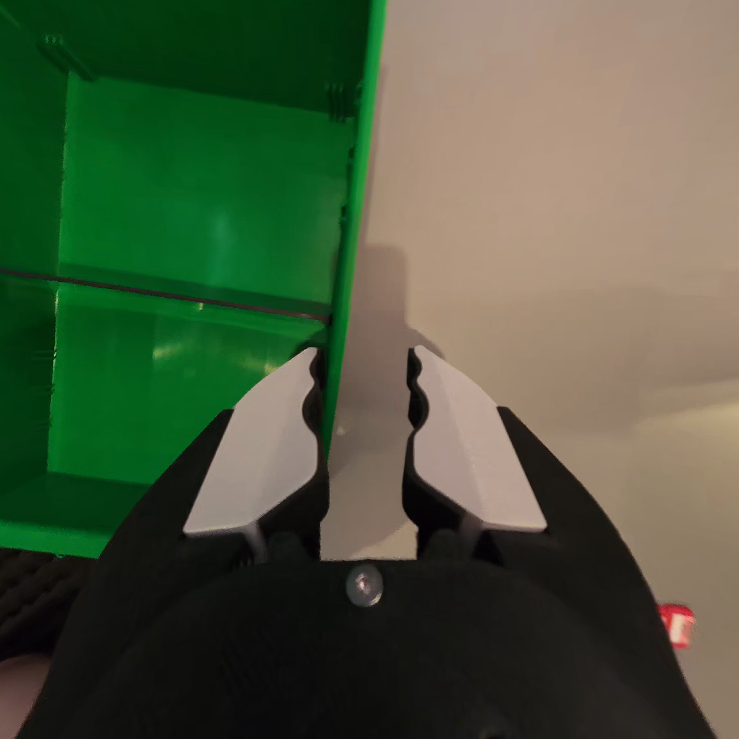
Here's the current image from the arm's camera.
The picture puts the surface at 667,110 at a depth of 8 inches.
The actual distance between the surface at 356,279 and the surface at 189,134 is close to 5 inches.
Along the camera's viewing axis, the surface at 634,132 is 8 inches out.
